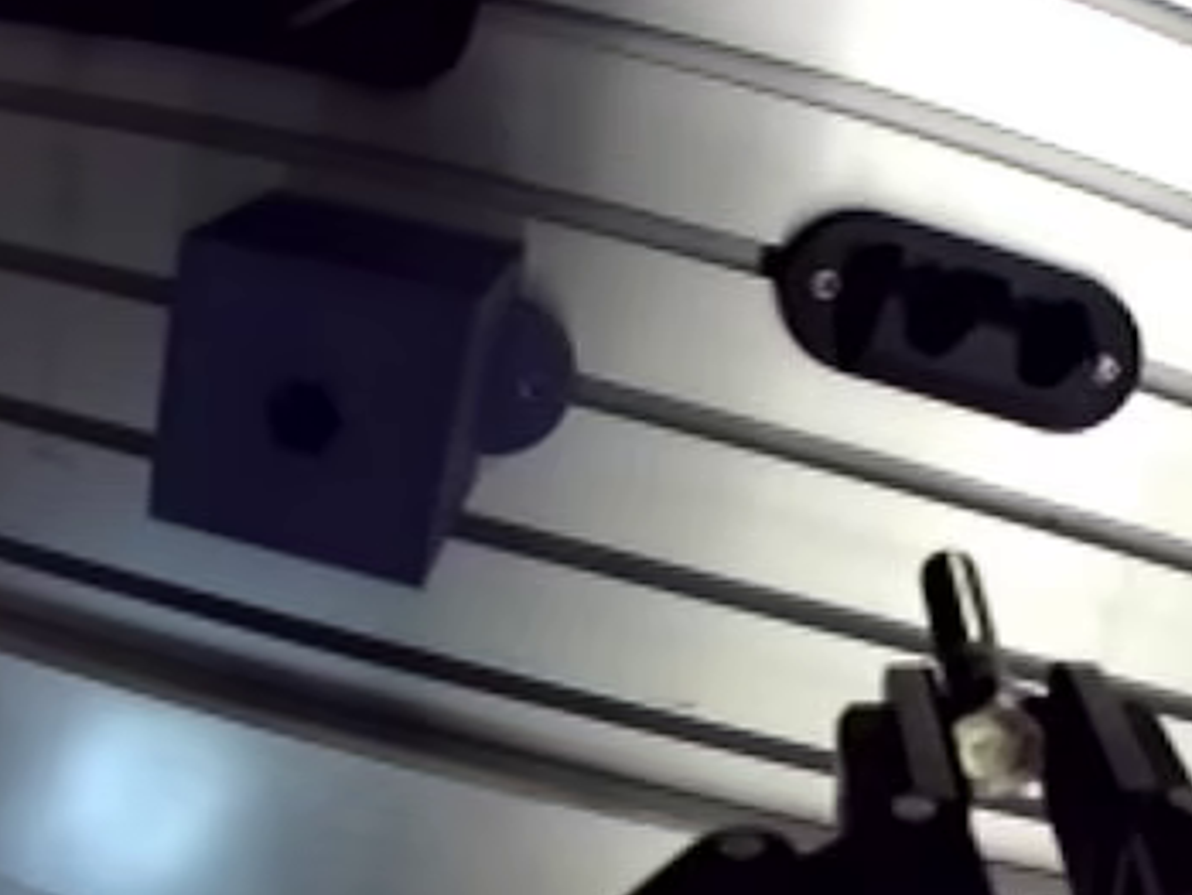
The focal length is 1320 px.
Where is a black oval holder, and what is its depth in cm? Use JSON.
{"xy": [968, 319], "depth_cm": 34.2}
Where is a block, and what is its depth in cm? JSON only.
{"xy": [329, 380], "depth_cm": 29.2}
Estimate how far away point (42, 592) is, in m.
0.394
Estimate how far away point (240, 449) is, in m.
0.298
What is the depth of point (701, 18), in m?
0.322
